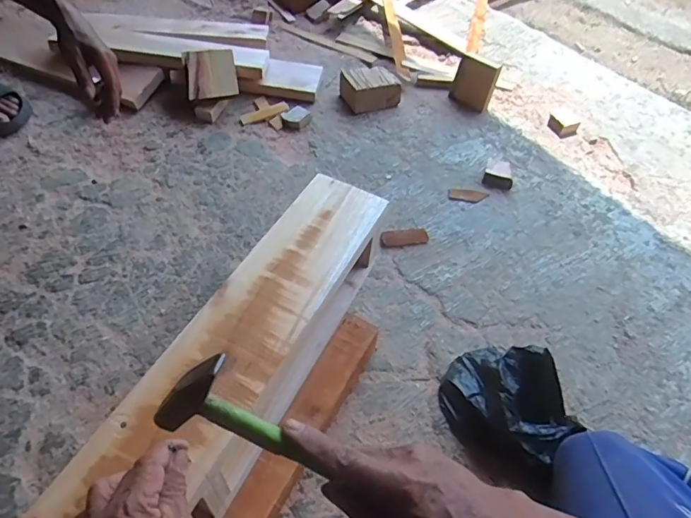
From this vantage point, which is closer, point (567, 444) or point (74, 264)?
point (567, 444)

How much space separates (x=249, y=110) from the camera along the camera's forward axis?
111.9 cm

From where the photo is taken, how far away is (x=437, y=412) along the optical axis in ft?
2.310

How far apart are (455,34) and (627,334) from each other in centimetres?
93.2

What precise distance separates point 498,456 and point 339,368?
0.239 m

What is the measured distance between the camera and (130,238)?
860 millimetres

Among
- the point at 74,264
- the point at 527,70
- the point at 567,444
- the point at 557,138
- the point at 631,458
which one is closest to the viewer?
the point at 631,458

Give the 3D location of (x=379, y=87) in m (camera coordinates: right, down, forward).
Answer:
(0.077, -0.393, 1.119)

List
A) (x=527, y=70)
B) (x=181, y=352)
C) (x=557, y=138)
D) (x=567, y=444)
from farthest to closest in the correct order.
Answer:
(x=527, y=70) → (x=557, y=138) → (x=567, y=444) → (x=181, y=352)

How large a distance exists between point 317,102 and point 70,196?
1.843ft

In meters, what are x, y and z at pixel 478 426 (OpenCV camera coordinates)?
(0.179, 0.226, 0.659)

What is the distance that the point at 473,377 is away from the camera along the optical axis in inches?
27.72

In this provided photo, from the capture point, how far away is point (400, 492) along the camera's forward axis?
1.032 feet

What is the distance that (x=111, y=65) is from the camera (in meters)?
0.719

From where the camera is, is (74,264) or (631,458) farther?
(74,264)

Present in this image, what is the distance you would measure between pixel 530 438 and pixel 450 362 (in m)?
0.159

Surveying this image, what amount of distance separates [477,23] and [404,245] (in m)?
0.869

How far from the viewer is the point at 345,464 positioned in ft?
1.055

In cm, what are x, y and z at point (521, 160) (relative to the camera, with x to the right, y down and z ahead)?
(38.3, -21.4, 106.2)

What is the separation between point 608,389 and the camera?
740 millimetres

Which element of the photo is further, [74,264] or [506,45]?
[506,45]

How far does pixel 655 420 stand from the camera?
2.361 ft

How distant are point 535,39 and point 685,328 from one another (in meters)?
0.931
